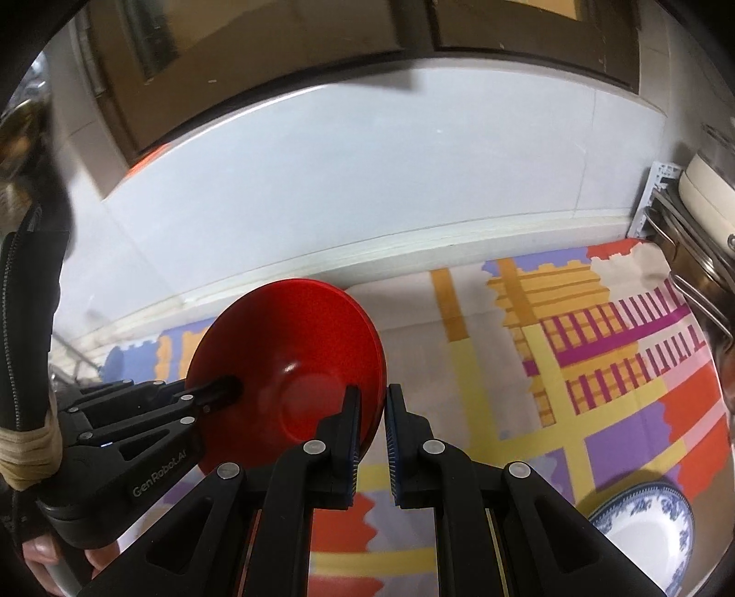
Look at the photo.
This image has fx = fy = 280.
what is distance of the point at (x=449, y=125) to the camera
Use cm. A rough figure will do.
22 centimeters
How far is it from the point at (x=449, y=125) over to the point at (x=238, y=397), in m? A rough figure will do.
0.29 meters
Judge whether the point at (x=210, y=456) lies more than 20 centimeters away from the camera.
No
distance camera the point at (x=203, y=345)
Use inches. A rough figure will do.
6 inches
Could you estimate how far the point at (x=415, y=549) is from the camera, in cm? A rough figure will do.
18 centimeters
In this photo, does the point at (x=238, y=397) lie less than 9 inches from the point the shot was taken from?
Yes
